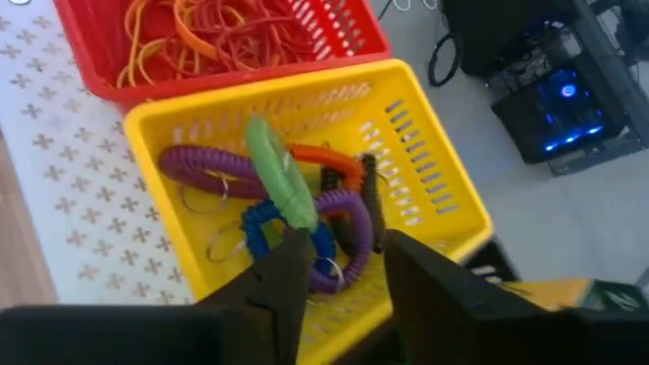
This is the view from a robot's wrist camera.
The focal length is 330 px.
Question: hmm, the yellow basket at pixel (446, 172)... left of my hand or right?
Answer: That's right.

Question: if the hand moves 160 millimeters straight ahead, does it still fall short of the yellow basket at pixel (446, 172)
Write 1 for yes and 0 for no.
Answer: 0

